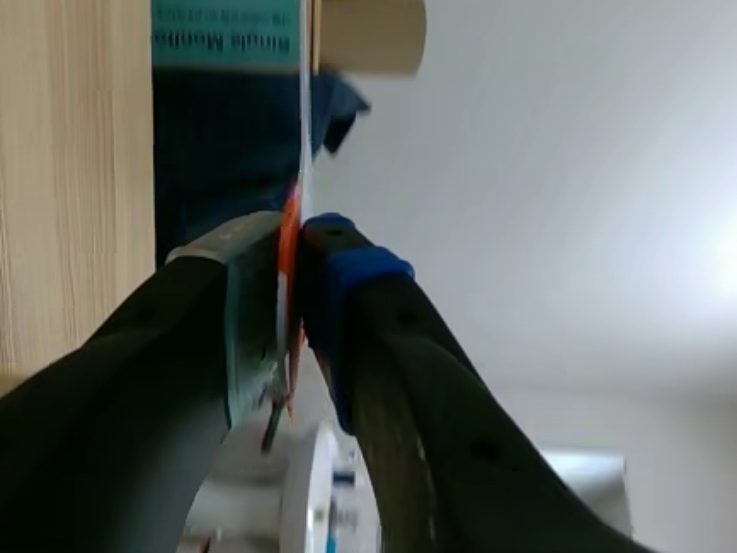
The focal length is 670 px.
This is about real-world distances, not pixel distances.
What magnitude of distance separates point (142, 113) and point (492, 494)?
0.460 m

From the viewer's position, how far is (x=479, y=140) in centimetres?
132.6

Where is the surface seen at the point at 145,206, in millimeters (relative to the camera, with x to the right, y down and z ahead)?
(-164, -52, 486)

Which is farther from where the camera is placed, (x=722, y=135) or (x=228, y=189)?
(x=722, y=135)

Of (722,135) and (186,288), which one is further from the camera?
(722,135)

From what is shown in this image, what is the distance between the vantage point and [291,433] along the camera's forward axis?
2478mm

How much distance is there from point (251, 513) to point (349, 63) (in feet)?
6.469

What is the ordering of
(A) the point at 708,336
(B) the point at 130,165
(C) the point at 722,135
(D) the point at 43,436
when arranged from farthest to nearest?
(A) the point at 708,336 → (C) the point at 722,135 → (B) the point at 130,165 → (D) the point at 43,436

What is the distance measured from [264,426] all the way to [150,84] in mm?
2137

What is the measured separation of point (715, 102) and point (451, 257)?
0.739 m

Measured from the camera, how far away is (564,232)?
5.143ft

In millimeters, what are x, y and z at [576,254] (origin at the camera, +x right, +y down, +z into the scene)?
(510, -56, 1644)

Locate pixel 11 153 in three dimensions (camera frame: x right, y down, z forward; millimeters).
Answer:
(-171, -59, 310)

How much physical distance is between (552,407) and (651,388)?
1.129 ft

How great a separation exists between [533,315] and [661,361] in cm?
49.4

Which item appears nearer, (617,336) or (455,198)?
(455,198)

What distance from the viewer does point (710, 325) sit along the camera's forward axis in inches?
73.98

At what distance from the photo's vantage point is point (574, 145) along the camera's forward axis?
130.6cm

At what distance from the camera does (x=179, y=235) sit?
60.9 cm

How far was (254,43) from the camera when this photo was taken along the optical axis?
538mm

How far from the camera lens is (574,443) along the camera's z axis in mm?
2412

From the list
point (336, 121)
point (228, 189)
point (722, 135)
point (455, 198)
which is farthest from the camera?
point (455, 198)

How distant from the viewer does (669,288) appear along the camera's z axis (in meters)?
1.730
